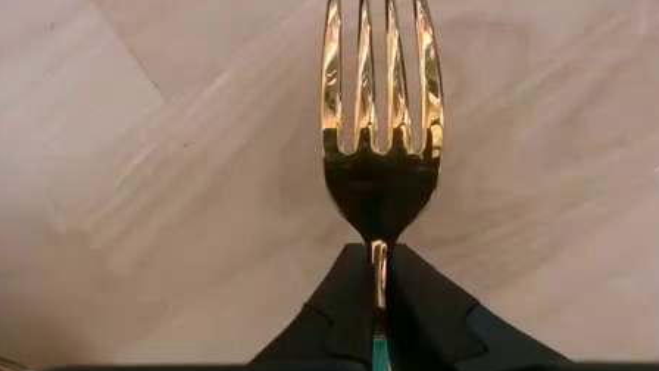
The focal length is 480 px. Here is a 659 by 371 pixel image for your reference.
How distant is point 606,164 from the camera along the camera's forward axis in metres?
0.132

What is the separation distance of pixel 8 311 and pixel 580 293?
162 mm

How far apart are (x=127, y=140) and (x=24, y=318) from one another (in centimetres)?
5.8

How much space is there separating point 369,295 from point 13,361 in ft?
0.366

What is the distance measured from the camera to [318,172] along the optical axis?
4.99 inches

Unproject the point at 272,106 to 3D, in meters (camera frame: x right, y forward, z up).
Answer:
(-0.015, 0.123, 0.020)

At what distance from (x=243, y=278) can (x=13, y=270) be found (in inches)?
2.41

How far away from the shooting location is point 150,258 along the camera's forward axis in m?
0.128

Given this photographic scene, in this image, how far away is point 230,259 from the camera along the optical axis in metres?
0.130

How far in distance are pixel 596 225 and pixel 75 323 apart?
0.149 m

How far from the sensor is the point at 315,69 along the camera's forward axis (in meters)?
0.122

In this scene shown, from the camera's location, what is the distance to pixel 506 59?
0.124 m

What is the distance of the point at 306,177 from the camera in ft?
0.417

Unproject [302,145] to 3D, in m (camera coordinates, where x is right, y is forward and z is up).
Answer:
(-0.007, 0.125, 0.011)

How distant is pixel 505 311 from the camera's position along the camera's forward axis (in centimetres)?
13.9

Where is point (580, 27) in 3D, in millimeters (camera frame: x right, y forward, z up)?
(66, 124, 41)

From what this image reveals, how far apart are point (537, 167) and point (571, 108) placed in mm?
18

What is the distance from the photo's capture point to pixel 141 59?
4.65 inches
